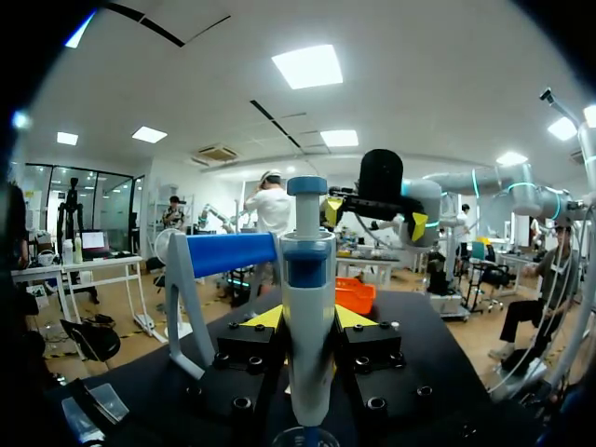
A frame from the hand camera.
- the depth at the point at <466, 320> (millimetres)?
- ~1671 millimetres
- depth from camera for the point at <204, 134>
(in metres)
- ~2.856 metres
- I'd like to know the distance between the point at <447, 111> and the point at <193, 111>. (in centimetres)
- ~348.5 centimetres
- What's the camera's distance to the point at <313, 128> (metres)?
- ~2.908 metres
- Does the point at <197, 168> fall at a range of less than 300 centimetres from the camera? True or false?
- false
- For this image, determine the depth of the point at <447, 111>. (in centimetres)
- ~174.8 centimetres
